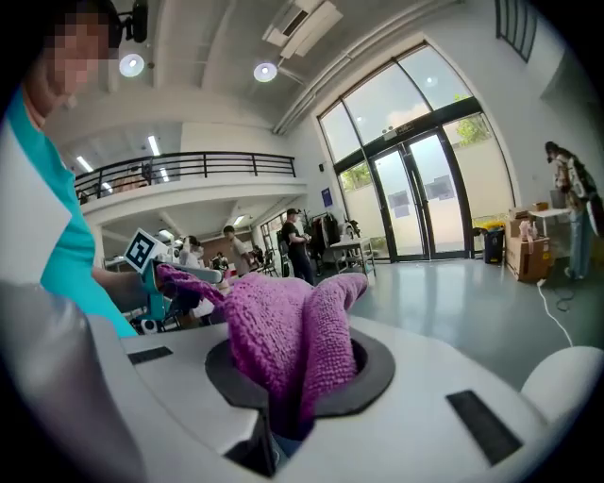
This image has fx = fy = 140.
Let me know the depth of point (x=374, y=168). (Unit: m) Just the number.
2.85
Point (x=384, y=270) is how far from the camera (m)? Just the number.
2.72
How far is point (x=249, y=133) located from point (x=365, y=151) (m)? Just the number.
3.35
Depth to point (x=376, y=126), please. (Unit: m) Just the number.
2.52
